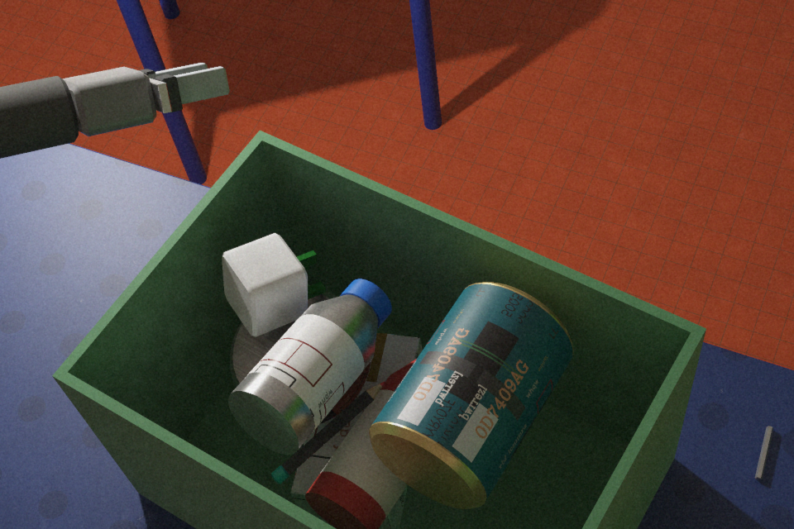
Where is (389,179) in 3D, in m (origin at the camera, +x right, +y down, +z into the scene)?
(-0.012, -0.130, 1.778)

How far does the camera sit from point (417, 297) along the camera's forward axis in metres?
0.776

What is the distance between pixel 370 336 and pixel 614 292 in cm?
14.0

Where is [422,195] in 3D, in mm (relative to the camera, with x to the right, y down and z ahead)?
(38, -105, 1755)

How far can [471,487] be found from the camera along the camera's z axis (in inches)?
23.83

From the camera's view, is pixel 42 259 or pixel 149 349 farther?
pixel 42 259

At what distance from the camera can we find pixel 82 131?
74.8 cm

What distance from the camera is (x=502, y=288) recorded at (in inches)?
25.45

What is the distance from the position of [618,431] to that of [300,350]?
242 millimetres

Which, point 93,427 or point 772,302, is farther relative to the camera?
point 772,302

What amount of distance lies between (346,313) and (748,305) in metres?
1.067

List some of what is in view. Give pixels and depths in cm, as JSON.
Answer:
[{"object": "can", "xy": [472, 394], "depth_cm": 61.1}, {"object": "bottle", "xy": [310, 368], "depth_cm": 63.6}]

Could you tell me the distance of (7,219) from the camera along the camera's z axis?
0.930 m

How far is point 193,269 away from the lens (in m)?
0.717

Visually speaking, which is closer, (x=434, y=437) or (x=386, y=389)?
(x=434, y=437)

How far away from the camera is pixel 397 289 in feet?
2.572

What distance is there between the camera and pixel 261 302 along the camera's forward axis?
680mm

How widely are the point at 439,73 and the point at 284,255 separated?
1242mm
